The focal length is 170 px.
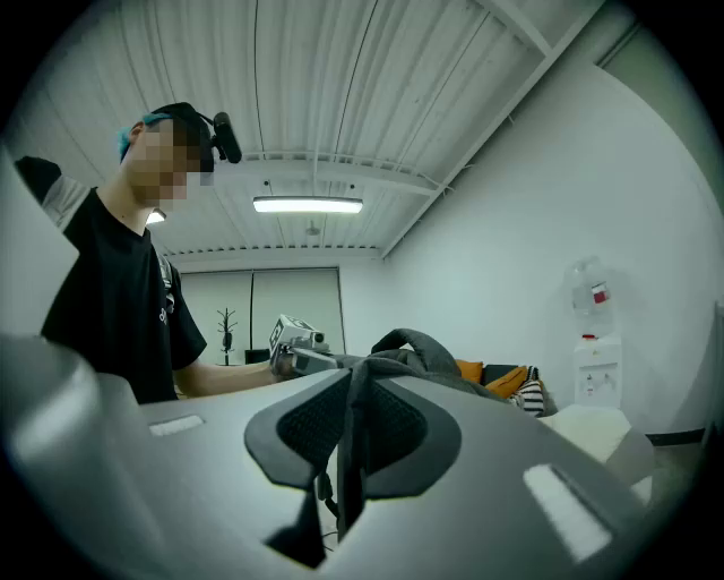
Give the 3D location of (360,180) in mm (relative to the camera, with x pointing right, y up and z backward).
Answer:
(-17, 1102, -1640)

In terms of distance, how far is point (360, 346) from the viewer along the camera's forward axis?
2852mm

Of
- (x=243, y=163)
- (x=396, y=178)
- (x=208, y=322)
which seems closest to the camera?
(x=243, y=163)

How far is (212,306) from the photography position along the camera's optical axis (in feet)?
7.988

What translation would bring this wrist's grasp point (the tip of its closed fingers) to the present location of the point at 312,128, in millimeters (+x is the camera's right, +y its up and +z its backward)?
(-415, 1400, -1027)

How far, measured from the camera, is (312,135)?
1.196 metres

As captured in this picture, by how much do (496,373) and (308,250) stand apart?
3238 millimetres

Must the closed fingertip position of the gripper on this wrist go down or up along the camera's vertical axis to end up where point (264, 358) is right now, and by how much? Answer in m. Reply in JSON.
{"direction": "down", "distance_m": 0.995}

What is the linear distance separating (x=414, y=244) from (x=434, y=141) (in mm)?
1501

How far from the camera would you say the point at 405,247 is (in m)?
2.876

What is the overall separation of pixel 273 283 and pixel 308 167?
2.169m

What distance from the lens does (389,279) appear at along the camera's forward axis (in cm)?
339.4

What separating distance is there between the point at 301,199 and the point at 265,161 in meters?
0.566

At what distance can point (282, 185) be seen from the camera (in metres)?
1.681

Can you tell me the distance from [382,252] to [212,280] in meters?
3.349

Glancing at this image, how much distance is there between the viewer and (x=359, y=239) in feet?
10.215

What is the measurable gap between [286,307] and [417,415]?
3.125 metres

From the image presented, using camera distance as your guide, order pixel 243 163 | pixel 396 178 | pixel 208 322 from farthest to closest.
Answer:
pixel 208 322 > pixel 396 178 > pixel 243 163

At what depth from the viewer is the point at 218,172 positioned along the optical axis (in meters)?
1.145

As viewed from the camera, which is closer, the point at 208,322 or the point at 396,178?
the point at 396,178

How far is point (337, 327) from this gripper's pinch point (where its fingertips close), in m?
3.004

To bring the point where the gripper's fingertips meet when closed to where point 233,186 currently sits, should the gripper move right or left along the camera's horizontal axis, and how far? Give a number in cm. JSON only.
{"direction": "left", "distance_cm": 145.4}

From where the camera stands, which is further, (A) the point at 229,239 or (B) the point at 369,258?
(B) the point at 369,258

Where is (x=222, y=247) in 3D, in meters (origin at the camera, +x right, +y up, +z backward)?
(-2.491, 0.673, -2.518)

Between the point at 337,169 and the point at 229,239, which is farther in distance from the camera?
the point at 229,239

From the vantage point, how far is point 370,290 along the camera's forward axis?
3.223 metres

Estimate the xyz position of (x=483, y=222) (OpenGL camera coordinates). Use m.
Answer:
(1.232, 0.635, -1.463)
